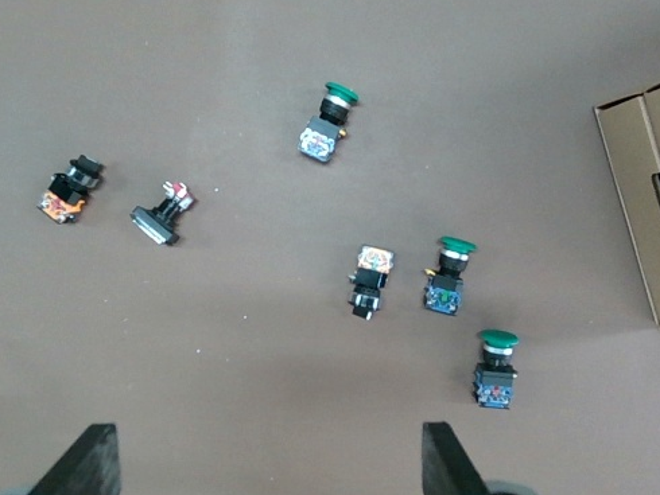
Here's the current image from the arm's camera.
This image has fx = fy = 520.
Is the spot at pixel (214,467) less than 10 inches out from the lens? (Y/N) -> N
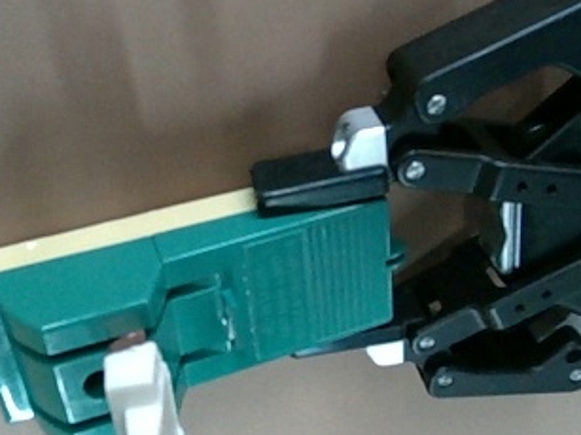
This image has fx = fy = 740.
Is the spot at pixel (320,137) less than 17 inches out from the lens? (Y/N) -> Y
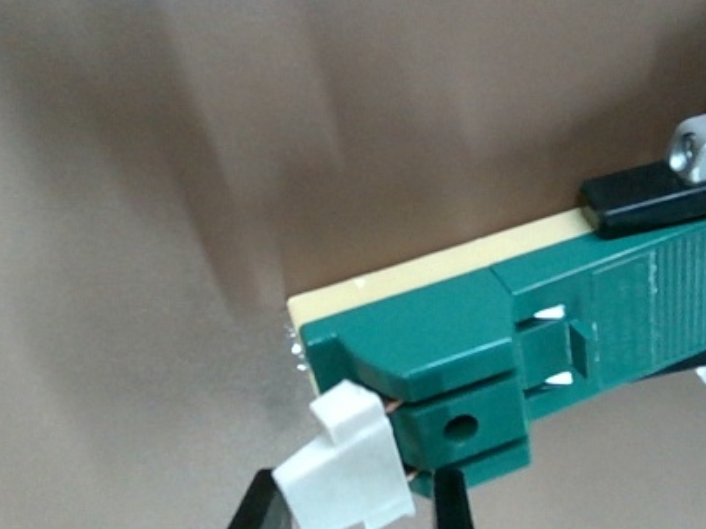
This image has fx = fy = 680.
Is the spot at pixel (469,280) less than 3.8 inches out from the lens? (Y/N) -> N
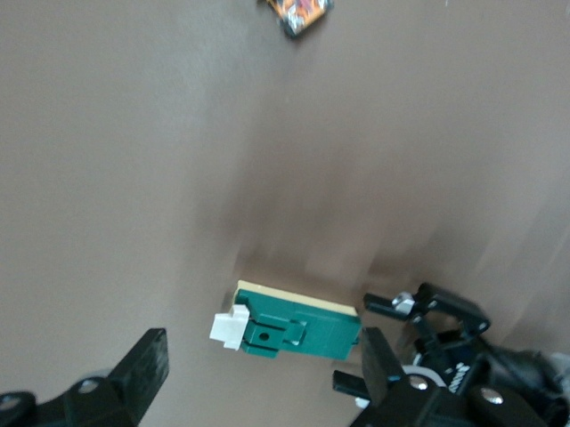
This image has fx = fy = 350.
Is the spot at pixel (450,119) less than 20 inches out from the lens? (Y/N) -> Y
